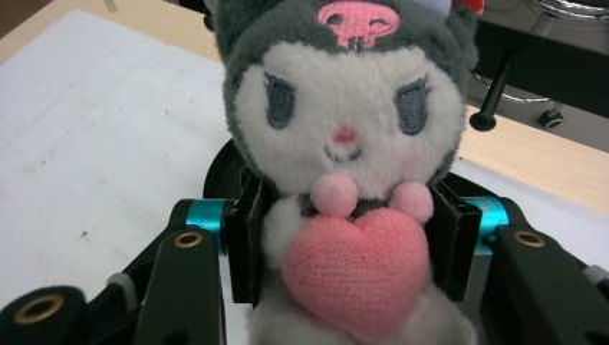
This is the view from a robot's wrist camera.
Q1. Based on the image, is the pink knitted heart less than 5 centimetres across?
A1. yes

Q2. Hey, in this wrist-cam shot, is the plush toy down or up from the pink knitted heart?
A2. up

